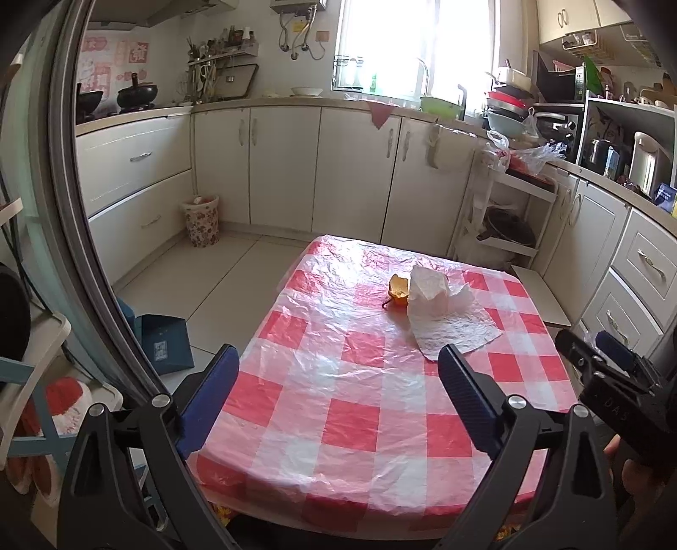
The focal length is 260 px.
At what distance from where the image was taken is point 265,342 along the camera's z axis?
12.49 inches

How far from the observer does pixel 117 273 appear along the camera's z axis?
2.887 feet

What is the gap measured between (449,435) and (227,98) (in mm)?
1960

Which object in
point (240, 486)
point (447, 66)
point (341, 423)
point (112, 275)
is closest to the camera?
point (240, 486)

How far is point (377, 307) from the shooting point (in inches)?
15.92

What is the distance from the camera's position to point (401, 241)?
4.339 ft

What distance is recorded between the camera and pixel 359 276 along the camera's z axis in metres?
0.469

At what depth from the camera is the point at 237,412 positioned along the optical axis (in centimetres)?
22.8

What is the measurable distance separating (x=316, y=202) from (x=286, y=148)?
323mm

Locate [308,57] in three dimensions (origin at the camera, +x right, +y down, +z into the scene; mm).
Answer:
(-186, -1440, 1276)

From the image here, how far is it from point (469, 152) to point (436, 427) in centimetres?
105.7

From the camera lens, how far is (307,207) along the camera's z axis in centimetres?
132.2

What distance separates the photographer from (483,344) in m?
0.350

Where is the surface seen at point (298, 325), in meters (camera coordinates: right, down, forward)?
(-0.053, 0.070, 0.352)

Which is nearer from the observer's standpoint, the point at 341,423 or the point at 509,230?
the point at 341,423

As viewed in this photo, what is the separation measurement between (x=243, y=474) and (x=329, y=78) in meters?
1.886

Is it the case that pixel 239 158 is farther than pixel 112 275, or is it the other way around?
pixel 239 158

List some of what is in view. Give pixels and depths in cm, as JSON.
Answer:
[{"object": "tabletop", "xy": [372, 427], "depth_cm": 23.7}, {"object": "small flowered bin", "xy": [200, 220], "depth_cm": 124.0}, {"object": "orange peel", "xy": [398, 290], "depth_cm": 41.1}, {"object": "crumpled white paper", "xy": [444, 313], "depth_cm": 40.0}]
